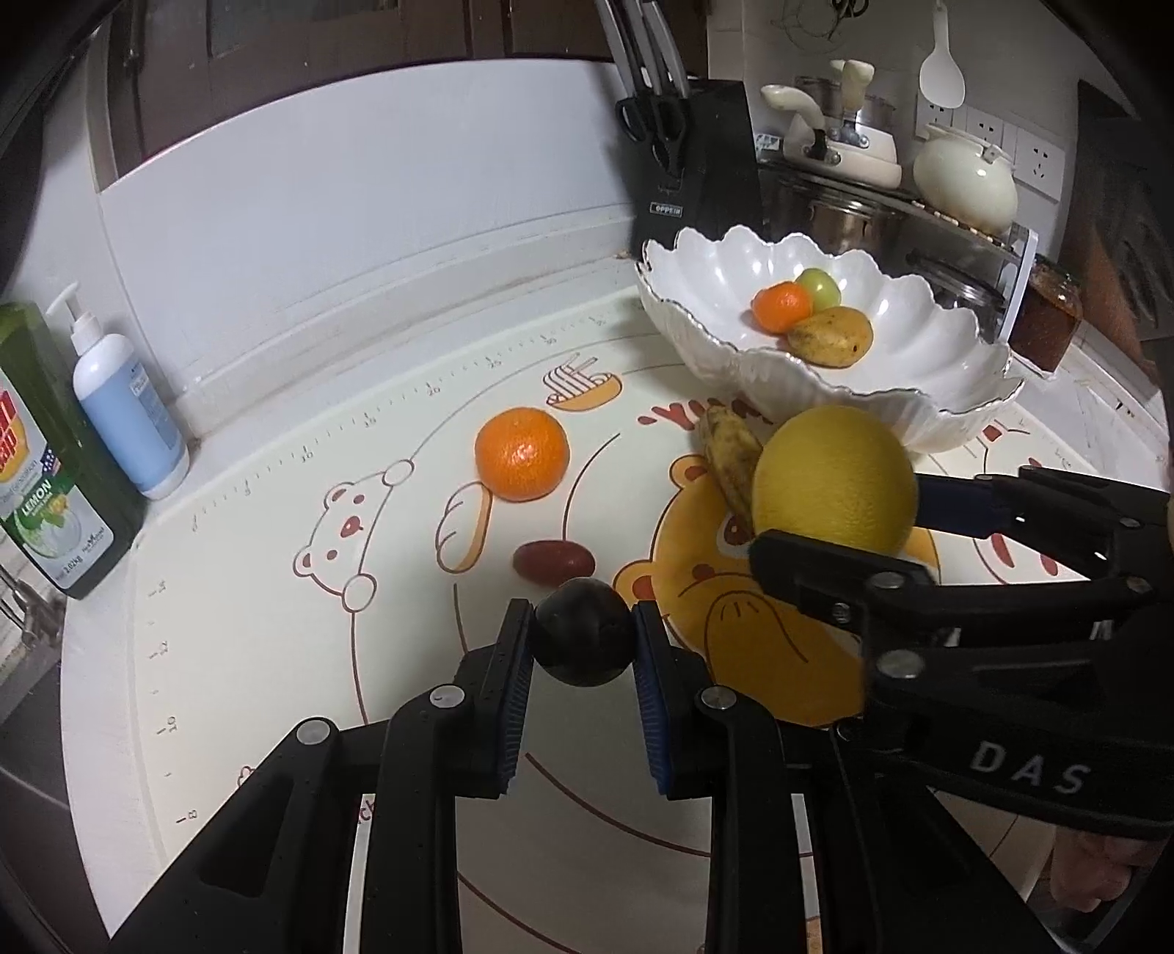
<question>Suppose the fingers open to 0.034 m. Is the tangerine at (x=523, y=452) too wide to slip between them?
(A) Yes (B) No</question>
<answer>(A) Yes</answer>
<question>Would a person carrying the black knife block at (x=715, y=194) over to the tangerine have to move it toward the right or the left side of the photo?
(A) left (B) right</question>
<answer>(A) left</answer>
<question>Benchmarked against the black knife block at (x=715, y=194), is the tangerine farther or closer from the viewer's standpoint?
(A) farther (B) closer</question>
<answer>(B) closer</answer>
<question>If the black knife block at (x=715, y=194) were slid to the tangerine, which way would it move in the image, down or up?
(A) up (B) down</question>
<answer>(B) down</answer>
